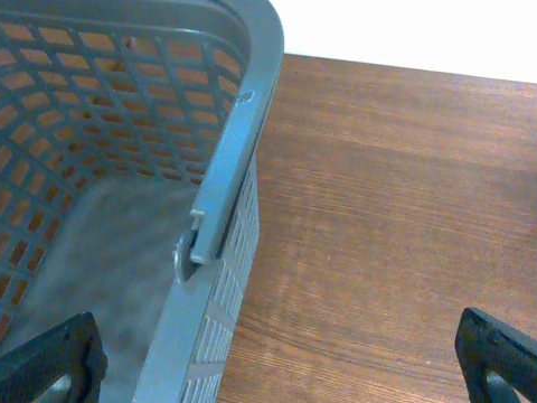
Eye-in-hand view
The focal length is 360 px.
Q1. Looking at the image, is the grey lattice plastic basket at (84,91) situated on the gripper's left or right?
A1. left

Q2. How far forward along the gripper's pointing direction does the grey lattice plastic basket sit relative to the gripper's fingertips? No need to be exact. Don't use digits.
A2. twenty-eight centimetres

